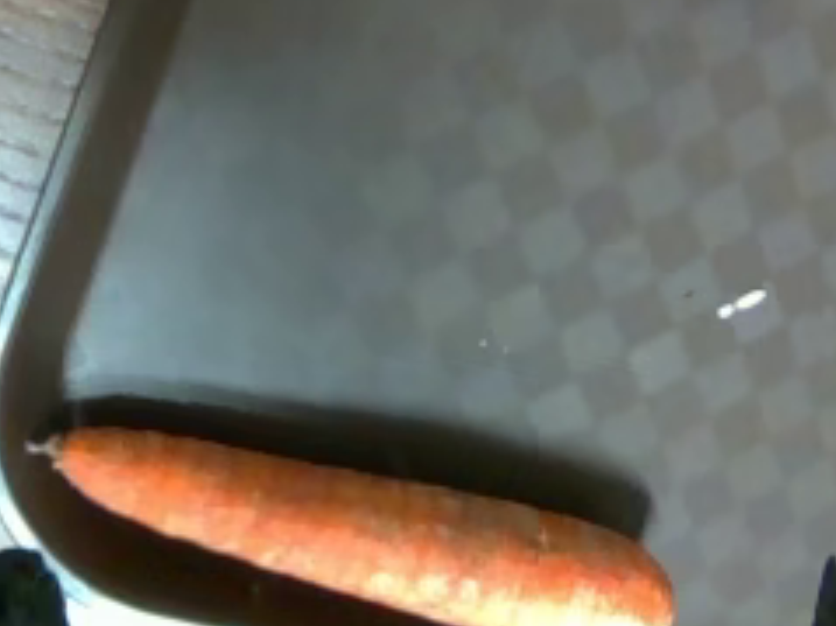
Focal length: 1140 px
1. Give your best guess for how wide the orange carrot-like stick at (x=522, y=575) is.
around 2 cm
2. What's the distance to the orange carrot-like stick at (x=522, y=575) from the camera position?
around 23 cm
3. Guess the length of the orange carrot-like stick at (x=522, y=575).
around 13 cm
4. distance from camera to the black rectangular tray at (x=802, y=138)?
around 25 cm
